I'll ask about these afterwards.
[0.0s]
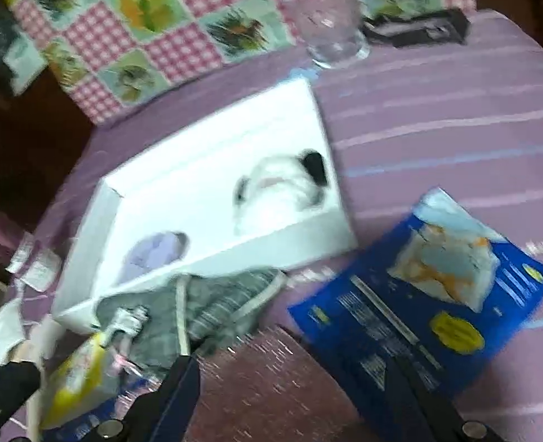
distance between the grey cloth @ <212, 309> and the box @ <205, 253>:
3.7 cm
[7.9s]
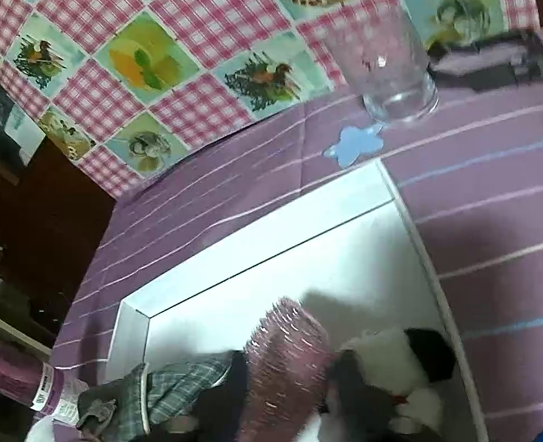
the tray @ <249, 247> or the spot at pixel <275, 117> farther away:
The spot at pixel <275, 117>
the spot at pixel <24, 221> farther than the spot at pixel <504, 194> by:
63.5 cm
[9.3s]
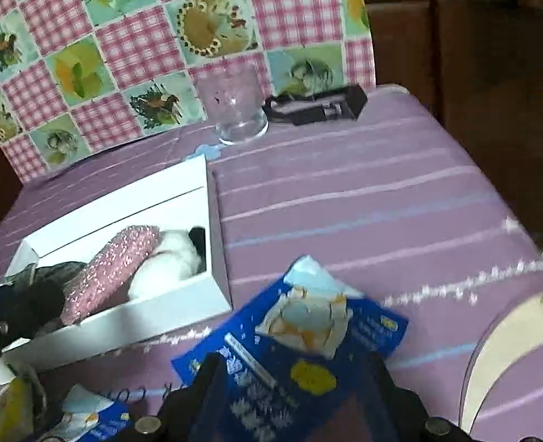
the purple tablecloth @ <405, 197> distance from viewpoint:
28.4 cm
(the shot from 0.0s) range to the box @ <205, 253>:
20.4 cm
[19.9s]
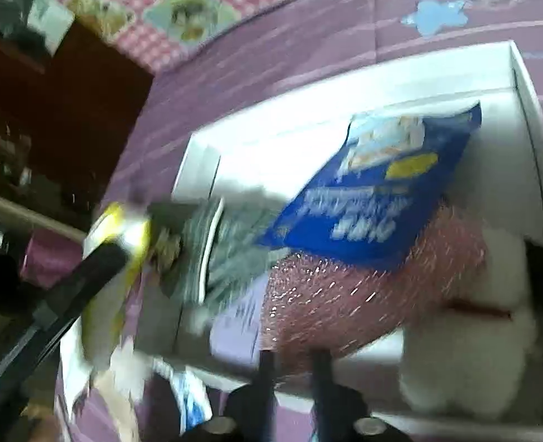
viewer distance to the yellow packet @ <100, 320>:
17.1 cm
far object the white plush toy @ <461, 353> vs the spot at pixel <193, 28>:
The spot at pixel <193, 28>
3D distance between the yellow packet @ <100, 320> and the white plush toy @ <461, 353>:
18.1 cm
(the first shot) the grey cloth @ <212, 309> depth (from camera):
18.2 cm
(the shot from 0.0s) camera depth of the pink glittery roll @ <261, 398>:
12.8 cm
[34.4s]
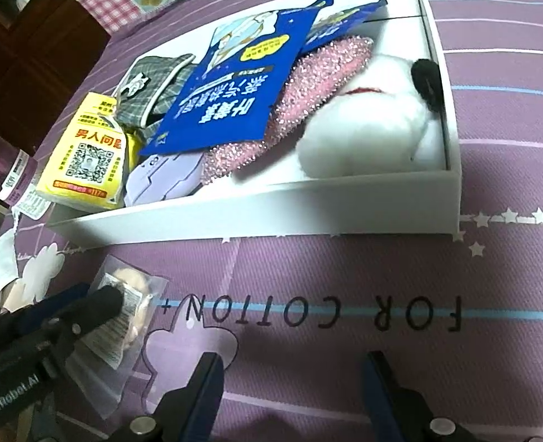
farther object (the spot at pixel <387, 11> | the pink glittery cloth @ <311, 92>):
The spot at pixel <387, 11>
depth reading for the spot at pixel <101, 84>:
46.6 cm
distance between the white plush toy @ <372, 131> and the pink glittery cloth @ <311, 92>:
3.4 cm
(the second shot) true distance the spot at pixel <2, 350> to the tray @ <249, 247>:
27.6 cm
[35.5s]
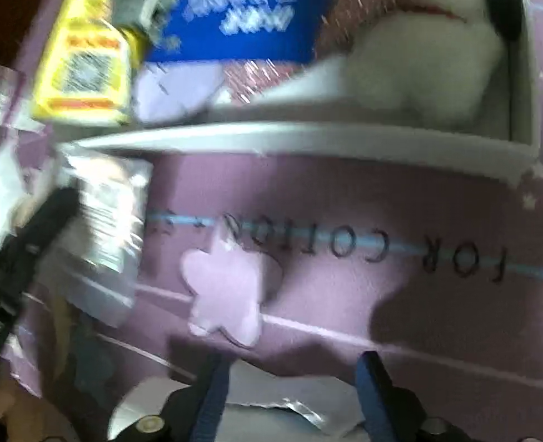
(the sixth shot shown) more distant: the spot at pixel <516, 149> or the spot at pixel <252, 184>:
The spot at pixel <252, 184>
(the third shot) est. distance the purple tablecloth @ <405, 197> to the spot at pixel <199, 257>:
18.1 cm
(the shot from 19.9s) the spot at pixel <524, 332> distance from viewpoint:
9.0 cm
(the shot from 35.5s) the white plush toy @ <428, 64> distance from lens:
9.2 cm
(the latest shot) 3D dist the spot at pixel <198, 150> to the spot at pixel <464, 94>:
12.7 cm
